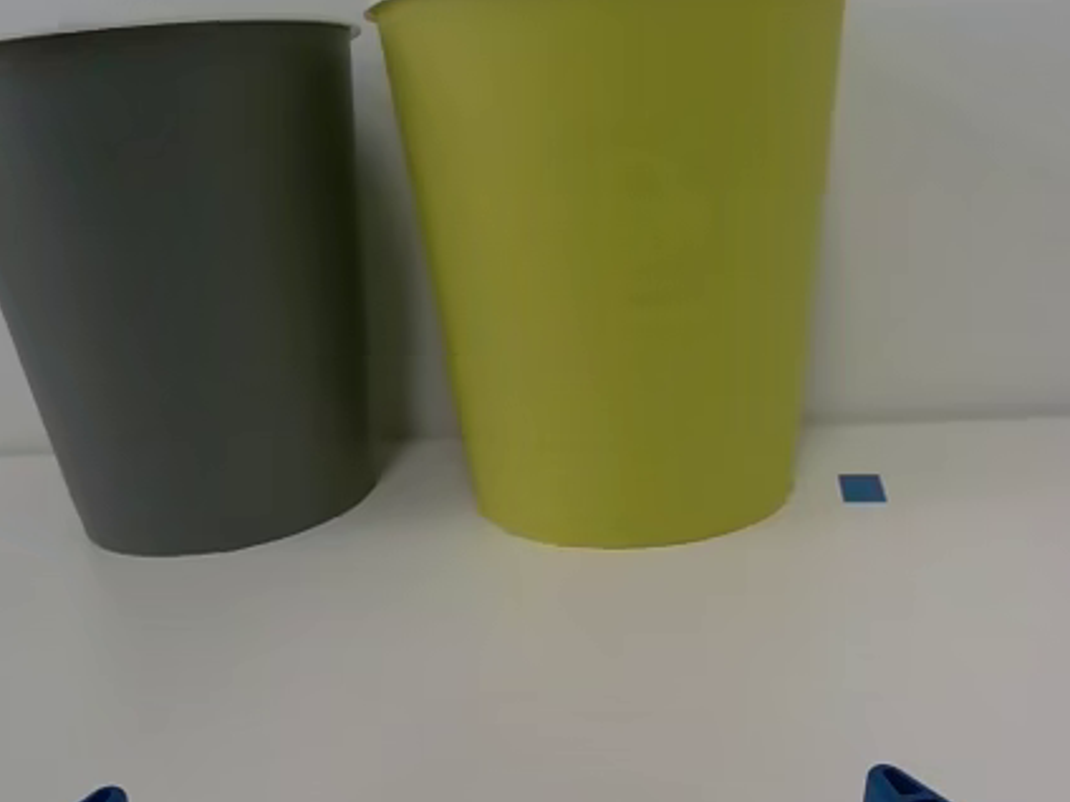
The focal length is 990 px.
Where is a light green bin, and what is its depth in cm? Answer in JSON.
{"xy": [617, 255], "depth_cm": 38.1}
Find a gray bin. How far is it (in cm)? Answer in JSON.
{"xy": [177, 293], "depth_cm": 42.5}
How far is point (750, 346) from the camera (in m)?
0.409
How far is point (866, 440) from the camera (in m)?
0.543
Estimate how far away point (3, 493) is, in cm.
60.3
